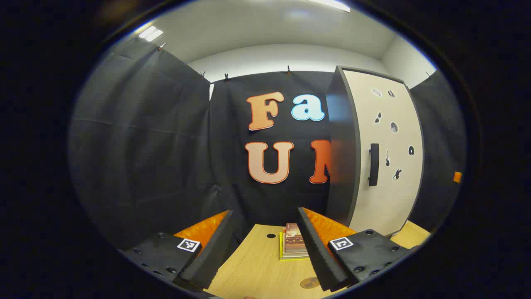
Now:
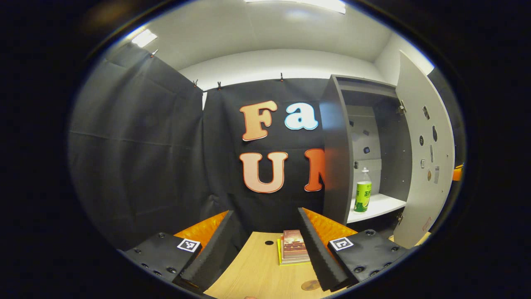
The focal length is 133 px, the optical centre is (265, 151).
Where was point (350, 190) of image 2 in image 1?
[356, 183]
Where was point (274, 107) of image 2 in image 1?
[280, 98]
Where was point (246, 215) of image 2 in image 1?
[249, 206]
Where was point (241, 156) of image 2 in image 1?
[247, 145]
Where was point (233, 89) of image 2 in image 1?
[240, 80]
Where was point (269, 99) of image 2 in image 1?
[276, 90]
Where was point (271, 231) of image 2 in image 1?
[273, 223]
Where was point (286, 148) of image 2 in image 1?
[292, 138]
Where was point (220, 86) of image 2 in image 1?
[227, 77]
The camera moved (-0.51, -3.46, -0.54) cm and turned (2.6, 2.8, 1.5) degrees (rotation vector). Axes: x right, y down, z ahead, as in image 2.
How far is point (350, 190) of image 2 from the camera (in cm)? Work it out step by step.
Match in image 1: (356, 183)
Lens distortion: too large to triangulate
Depth by eye ≈ 36.0 cm
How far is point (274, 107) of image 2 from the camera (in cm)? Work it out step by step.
Match in image 1: (280, 98)
Lens distortion: too large to triangulate
Depth by eye ≈ 93.7 cm
